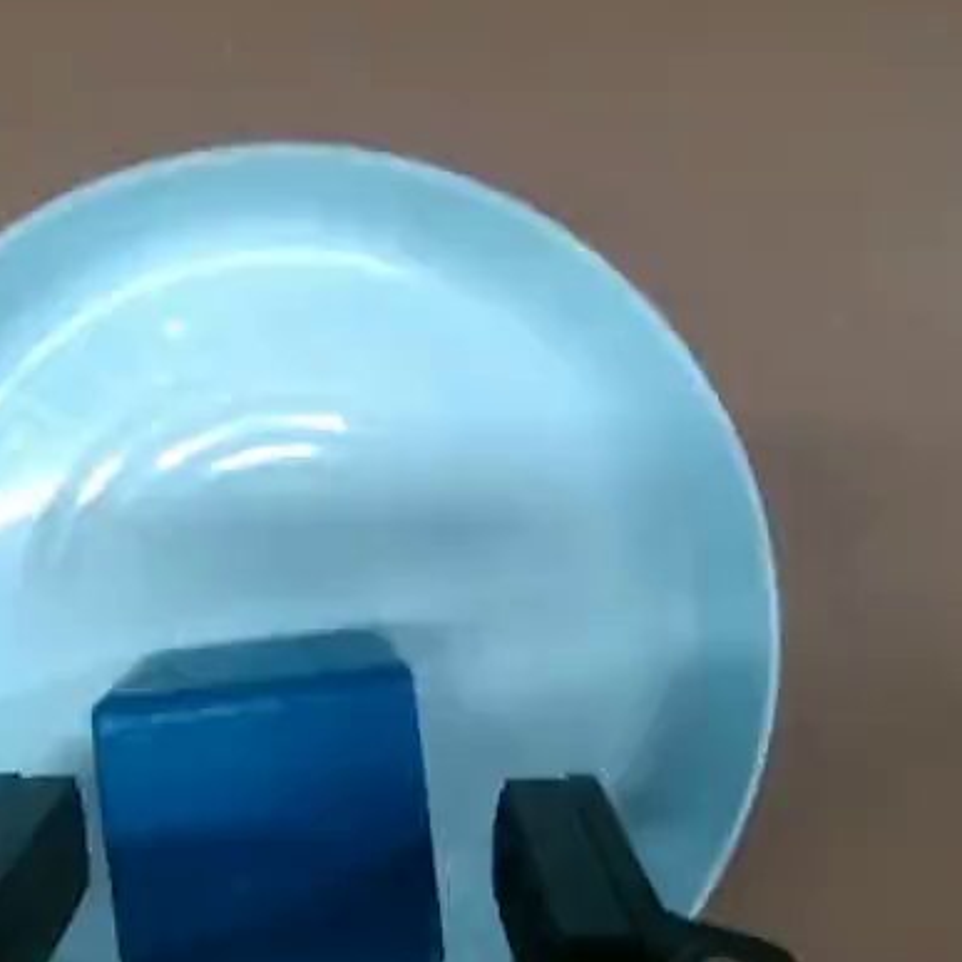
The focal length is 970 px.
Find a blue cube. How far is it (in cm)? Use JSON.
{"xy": [259, 764], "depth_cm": 14.7}
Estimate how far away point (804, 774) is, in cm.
20.7
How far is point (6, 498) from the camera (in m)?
0.19
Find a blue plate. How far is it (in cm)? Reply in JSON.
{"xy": [247, 391], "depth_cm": 19.5}
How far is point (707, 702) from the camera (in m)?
0.20
